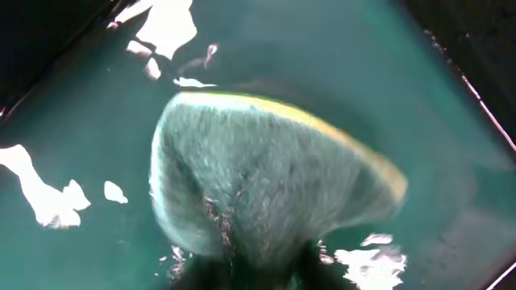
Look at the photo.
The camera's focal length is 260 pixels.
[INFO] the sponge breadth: 53 mm
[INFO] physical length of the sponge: 87 mm
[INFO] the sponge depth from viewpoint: 83 mm
